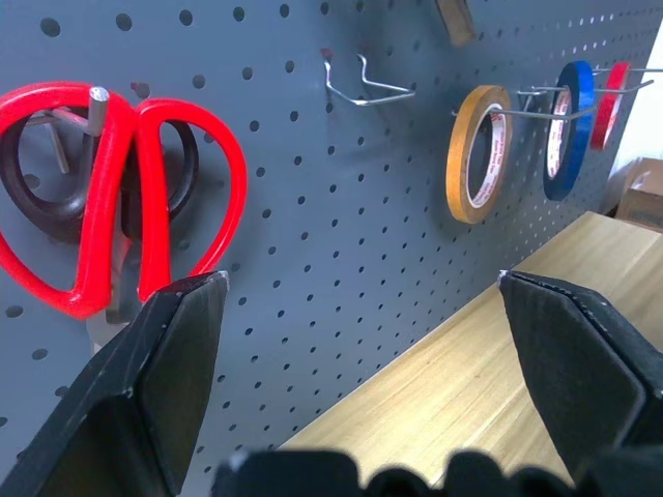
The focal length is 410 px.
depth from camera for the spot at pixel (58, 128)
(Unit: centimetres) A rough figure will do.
The camera is 14 centimeters from the spot at pixel (58, 128).
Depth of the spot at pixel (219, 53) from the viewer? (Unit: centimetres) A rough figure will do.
That's 18 centimeters.
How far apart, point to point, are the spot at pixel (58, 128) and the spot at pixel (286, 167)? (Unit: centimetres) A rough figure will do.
11 centimeters
